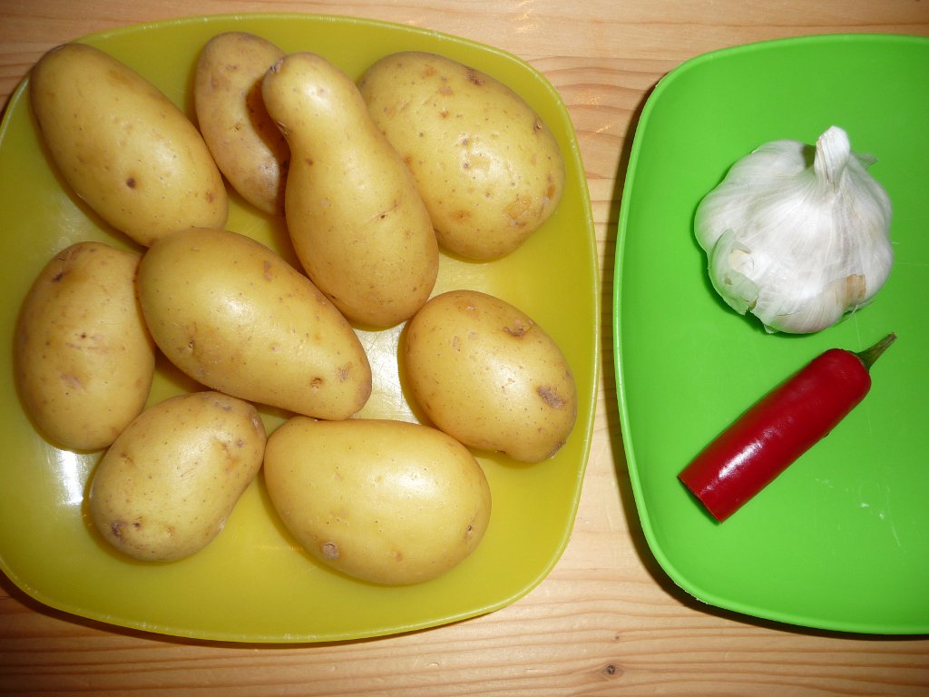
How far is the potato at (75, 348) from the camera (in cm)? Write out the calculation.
Opposite edges: (85, 242), (85, 453)
True span: about 6.5 cm
Apparent span = 453 - 242 = 211 px
Focal length: about 750 px
Distance = focal length * true span / apparent span = 750 * 6.5 / 211 = 23.1 cm
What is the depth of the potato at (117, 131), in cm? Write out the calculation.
Opposite edges: (47, 52), (222, 227)
True span: about 7.5 cm
Apparent span = sqrt((222 - 47)^2 + (227 - 52)^2) = 247 px
Distance = focal length * true span / apparent span = 750 * 7.5 / 247 = 22.8 cm
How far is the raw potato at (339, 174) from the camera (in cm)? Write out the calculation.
Opposite edges: (283, 56), (400, 321)
True span: about 8.8 cm
Apparent span = sqrt((400 - 283)^2 + (321 - 56)^2) = 290 px
Distance = focal length * true span / apparent span = 750 * 8.8 / 290 = 22.8 cm
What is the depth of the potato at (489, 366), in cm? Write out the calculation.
Opposite edges: (405, 376), (573, 377)
True span: about 5.3 cm
Apparent span = sqrt((573 - 405)^2 + (377 - 376)^2) = 168 px
Distance = focal length * true span / apparent span = 750 * 5.3 / 168 = 23.7 cm
